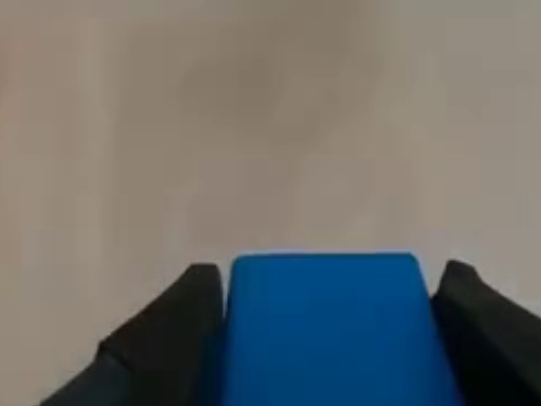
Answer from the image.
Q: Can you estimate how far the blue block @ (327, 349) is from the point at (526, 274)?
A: Approximately 0.102 m.
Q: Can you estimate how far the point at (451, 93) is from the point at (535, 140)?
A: Approximately 0.025 m.
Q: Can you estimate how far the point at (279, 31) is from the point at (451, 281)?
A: Approximately 0.125 m.
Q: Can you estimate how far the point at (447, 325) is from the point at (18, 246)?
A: Approximately 0.127 m.
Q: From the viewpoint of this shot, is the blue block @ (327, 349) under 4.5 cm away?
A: No.
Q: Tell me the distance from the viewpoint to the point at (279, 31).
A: Approximately 0.206 m.
